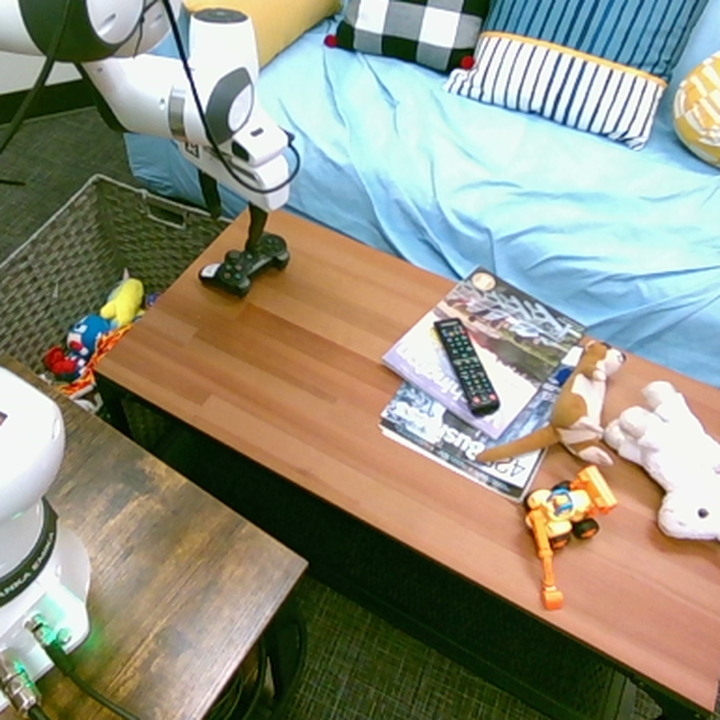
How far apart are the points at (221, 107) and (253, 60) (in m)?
0.114
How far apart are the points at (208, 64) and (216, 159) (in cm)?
20.9
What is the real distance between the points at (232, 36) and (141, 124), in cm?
15.3
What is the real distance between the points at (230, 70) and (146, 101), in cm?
10.7
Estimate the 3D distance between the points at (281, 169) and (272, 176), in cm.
1.9
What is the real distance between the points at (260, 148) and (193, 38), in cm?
16.2
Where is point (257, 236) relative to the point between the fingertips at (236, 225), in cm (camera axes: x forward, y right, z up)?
-3.2, 3.3, -1.9
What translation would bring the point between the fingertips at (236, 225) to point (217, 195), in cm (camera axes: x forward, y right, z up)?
-0.7, -2.8, 4.6
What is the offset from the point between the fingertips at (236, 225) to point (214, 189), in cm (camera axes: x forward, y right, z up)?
-2.0, -3.3, 5.3
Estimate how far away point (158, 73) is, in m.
0.902
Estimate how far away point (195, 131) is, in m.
0.903
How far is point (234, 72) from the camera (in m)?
0.916
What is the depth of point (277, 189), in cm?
104.2
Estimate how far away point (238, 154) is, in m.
1.014
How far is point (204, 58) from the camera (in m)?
0.904
